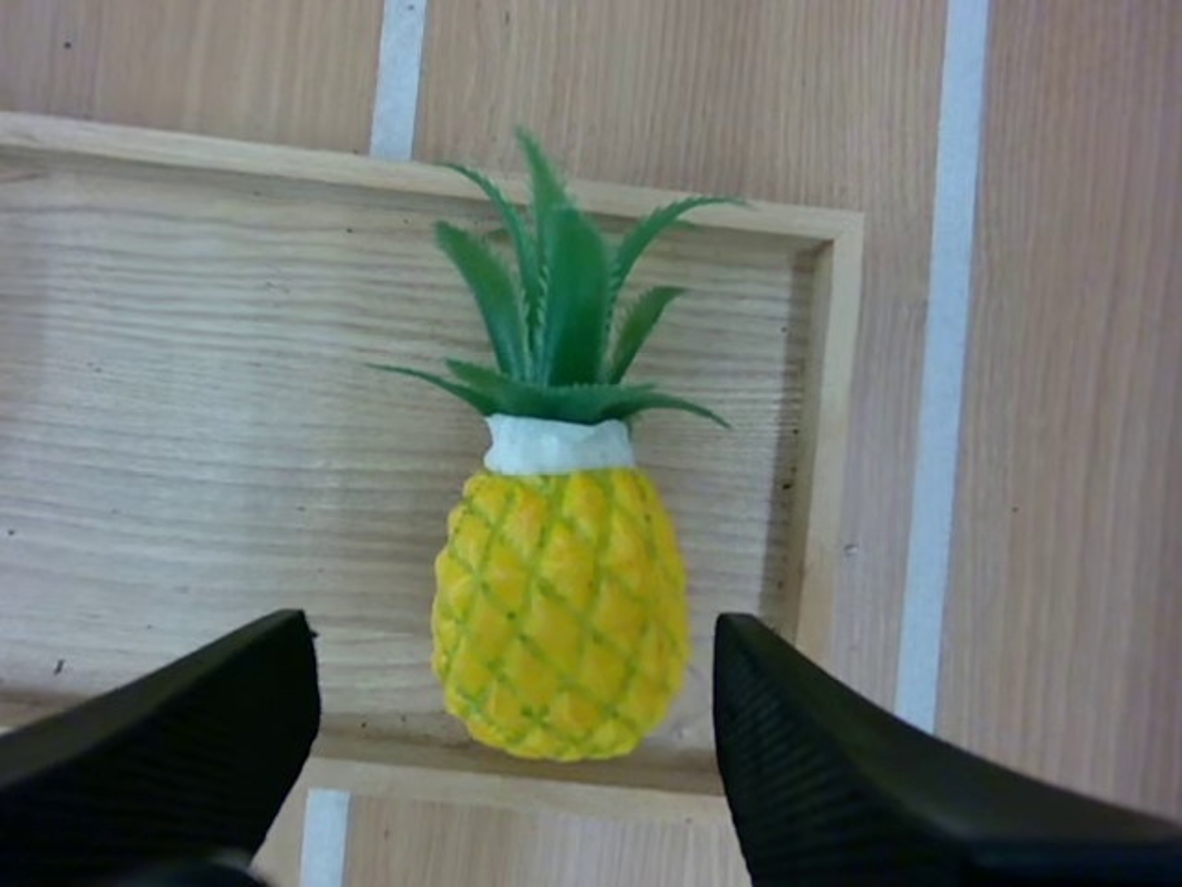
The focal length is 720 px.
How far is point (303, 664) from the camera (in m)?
0.11
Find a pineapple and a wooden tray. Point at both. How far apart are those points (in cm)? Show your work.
Pineapple: pixel (560, 623), depth ≈ 13.7 cm
Wooden tray: pixel (211, 466), depth ≈ 19.3 cm
Offset across the image ≈ 10.1 cm
Depth offset = 19.3 − 13.7 = 5.6 cm
Distance = √(offset across the image² + depth offset²) = √(10.1² + 5.6²) = 11.5 cm
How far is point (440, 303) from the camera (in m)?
0.19
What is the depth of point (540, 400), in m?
0.15
